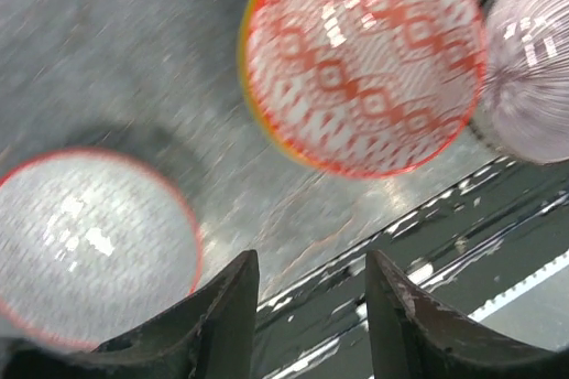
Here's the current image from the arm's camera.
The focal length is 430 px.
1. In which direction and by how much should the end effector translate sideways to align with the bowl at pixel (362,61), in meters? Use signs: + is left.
-0.031
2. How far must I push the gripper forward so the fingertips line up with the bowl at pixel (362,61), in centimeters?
14.6
